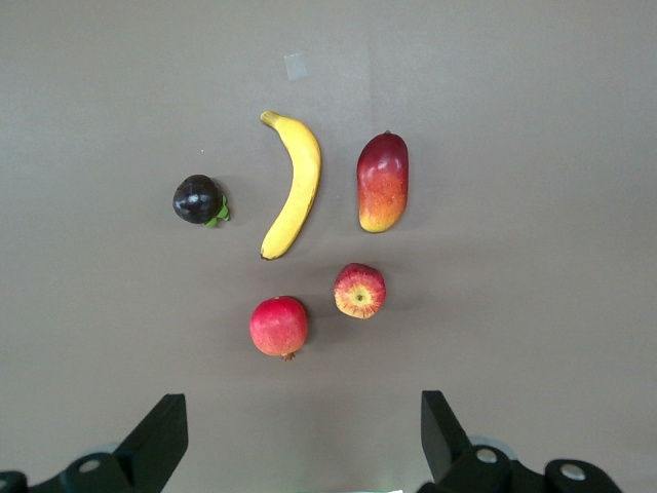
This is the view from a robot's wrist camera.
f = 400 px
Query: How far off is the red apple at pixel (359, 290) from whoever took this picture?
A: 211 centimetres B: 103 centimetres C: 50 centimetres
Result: C
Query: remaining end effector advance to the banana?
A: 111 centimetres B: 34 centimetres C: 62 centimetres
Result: B
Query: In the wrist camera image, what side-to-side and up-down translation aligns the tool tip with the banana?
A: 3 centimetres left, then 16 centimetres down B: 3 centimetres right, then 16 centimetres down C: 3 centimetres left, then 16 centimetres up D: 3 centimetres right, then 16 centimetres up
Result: C
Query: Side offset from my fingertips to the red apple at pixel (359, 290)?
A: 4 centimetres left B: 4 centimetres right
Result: B
